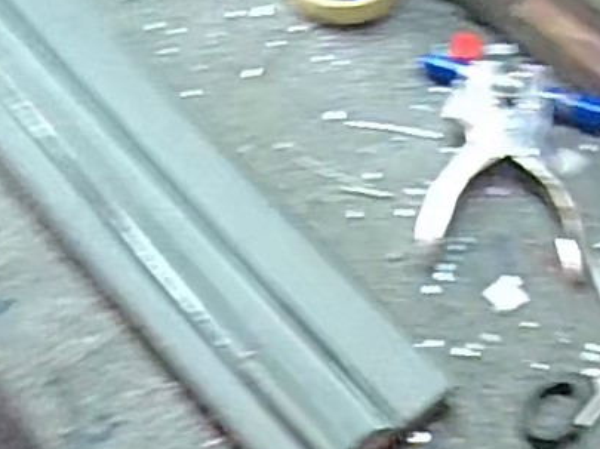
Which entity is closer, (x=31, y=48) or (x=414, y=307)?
(x=414, y=307)

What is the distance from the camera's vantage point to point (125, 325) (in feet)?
1.764

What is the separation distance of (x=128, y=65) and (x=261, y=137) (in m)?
0.112

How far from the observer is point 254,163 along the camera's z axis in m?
0.592

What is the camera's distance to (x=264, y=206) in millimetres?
569

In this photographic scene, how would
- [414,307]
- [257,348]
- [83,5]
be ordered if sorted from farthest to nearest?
[83,5], [414,307], [257,348]

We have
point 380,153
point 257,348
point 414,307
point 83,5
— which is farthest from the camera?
point 83,5

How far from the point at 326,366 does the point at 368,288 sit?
69mm

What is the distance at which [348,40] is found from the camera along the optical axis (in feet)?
2.161

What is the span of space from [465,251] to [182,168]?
0.605 feet

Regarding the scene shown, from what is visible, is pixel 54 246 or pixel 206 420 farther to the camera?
pixel 54 246

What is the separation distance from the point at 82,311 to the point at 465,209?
0.805ft

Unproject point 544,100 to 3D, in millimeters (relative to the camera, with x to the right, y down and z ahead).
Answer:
(162, -83, 596)

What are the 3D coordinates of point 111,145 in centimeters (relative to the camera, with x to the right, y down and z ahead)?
(-11.7, -4.9, 57.0)

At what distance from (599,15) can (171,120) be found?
284 mm

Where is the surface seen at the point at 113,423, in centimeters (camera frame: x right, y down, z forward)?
(-10.4, 11.0, 51.1)

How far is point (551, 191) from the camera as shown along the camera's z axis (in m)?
0.557

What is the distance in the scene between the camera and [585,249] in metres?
0.548

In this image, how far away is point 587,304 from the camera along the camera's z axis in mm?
531

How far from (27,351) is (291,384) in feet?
0.544

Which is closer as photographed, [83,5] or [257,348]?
[257,348]

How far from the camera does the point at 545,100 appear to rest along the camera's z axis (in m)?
0.595

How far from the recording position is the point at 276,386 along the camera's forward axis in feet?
1.558
